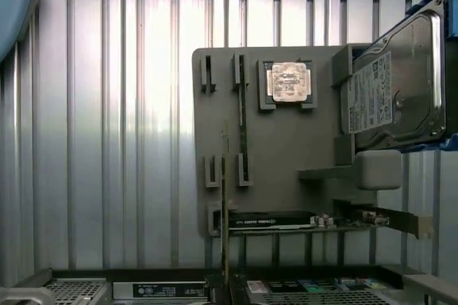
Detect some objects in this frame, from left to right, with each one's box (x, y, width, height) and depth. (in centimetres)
- gray plastic holder: [192, 47, 151, 190]; 35.8 cm
- silver hard drive: [341, 4, 104, 146]; 26.3 cm

